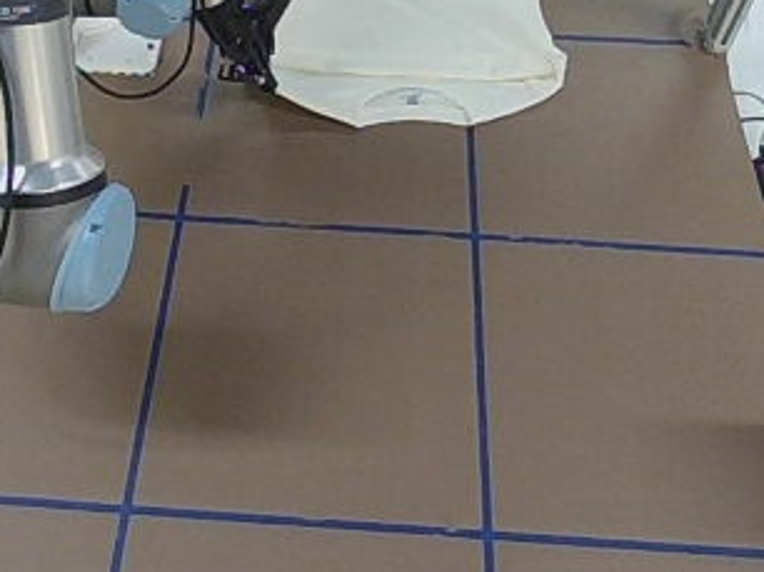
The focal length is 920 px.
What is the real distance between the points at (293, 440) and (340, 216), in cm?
33.5
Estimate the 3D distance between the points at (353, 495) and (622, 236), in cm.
51.9
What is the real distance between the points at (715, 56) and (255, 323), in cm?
83.5
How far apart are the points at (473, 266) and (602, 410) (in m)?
0.246
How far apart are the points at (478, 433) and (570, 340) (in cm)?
17.8
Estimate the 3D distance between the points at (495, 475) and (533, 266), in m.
0.301
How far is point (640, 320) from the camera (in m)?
1.164
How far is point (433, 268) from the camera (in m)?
1.207
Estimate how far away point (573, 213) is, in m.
1.260
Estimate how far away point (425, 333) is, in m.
1.149
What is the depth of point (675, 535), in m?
1.004
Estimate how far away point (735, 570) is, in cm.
98.2
